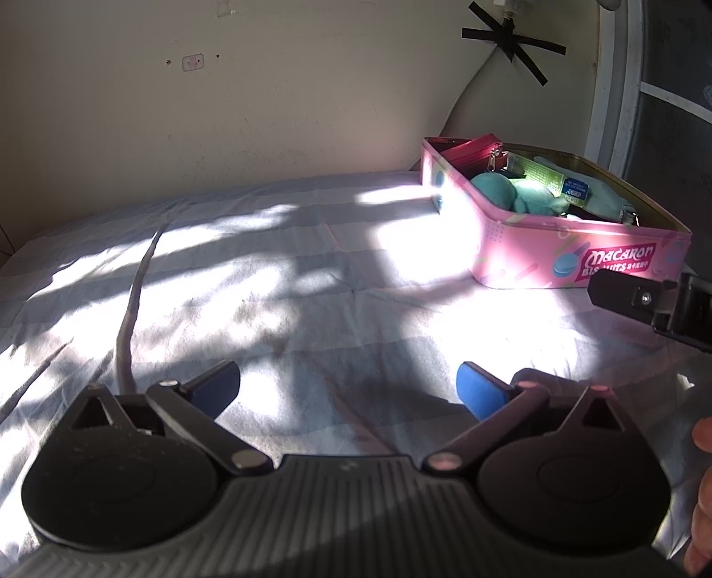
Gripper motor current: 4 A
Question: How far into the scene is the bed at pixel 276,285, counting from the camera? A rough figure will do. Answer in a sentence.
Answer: The camera is 11 inches from the bed at pixel 276,285.

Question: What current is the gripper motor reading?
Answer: The gripper motor current is 4 A.

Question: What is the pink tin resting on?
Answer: A pale, wrinkled cloth

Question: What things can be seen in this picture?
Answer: There is a pink tin filled with small items, a pale cloth, a wall with a socket, black tape, a black gripper and part of a hand.

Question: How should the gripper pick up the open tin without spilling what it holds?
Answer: Grip it firmly by one wall, lift slowly and keep it level.

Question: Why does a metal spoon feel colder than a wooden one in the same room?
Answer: Metal conducts heat away from your hand faster than wood does.

